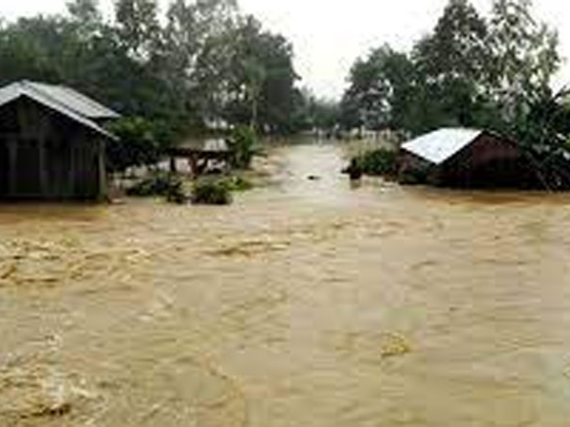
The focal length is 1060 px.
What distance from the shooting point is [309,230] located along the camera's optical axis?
2128 centimetres

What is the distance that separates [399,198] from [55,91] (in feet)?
36.2

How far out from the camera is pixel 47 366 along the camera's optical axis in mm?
10298

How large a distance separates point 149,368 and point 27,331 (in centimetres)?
216

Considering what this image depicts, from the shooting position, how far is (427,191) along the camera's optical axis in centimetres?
3089

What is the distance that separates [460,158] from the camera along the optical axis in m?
31.3

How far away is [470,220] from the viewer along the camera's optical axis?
77.5 feet

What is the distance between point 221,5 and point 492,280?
5481cm

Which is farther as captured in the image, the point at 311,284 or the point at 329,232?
the point at 329,232

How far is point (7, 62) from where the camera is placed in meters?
46.4

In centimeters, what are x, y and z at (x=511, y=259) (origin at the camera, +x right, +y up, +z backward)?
(382, -78, -1790)

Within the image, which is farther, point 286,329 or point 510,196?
point 510,196

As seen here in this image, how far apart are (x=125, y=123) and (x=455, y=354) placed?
22443 millimetres

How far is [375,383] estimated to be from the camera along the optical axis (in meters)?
9.99

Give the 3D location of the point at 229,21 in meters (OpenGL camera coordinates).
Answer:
(-3.59, 12.42, -68.13)

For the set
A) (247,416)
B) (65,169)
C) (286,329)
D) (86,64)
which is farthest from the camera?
(86,64)

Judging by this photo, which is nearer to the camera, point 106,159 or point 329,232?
point 329,232

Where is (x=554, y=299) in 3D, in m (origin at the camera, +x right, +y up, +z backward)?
(3.61, -1.15, -14.26)

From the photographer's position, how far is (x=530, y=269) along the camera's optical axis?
16771 mm

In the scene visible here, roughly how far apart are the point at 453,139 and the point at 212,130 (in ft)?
92.8

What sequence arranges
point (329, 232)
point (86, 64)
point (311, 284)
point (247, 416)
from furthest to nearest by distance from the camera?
point (86, 64), point (329, 232), point (311, 284), point (247, 416)

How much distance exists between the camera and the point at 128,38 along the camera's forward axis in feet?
189

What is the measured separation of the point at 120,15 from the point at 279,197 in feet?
107
